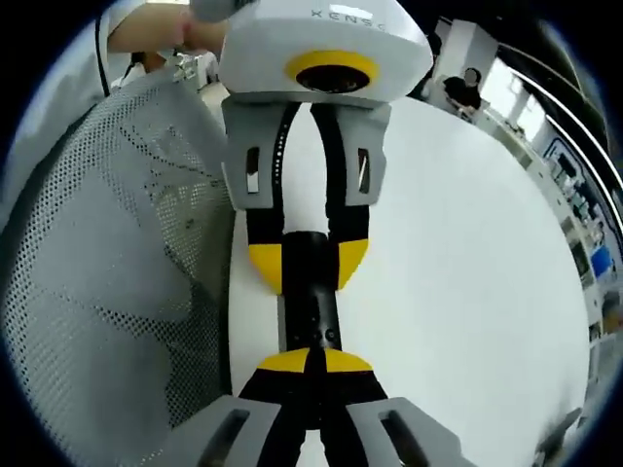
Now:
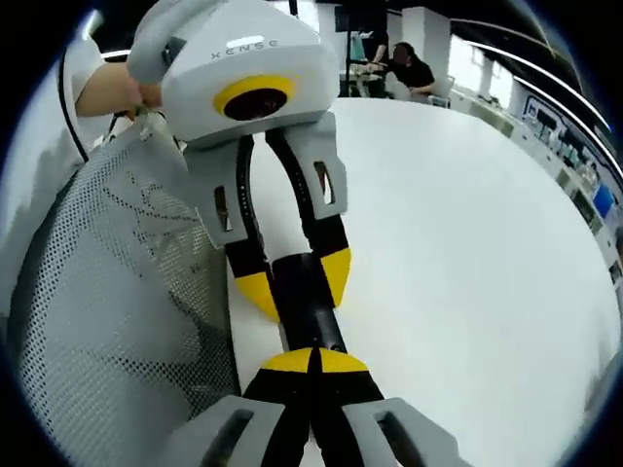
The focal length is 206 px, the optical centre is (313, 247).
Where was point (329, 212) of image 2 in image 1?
[360, 201]
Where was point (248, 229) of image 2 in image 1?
[275, 198]
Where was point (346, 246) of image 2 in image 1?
[365, 237]
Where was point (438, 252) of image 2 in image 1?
[441, 260]
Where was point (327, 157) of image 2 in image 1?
[372, 146]
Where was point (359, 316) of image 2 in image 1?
[359, 304]
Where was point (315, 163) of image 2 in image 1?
[359, 150]
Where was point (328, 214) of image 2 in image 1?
[358, 203]
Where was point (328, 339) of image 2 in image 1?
[325, 321]
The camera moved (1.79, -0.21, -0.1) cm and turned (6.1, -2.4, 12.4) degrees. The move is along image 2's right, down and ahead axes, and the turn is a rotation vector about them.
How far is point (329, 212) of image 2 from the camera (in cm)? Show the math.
In image 1: (360, 201)
Lens distortion: small
Without the rotation = (360, 201) rotated by (-6.1, 2.4, -12.4) degrees = (359, 213)
Disparity in x = 359 - 329 = 30 px
Pixels from centre = 359 - 313 = 46 px
Depth = (focal length * move right - pixels from centre * move ahead) / disparity = (206 * 1.79 - 46 * (-0.1)) / 30 = (368.74 - (-4.6)) / 30 = 373.34 / 30 = 12.4 cm
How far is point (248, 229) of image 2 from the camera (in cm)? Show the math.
In image 1: (275, 198)
Lens distortion: small
Without the rotation = (275, 198) rotated by (-6.1, 2.4, -12.4) degrees = (277, 229)
Disparity in x = 277 - 248 = 29 px
Pixels from centre = 277 - 313 = -36 px
Depth = (focal length * move right - pixels from centre * move ahead) / disparity = (206 * 1.79 - (-36) * (-0.1)) / 29 = (368.74 - 3.6) / 29 = 365.14 / 29 = 12.6 cm
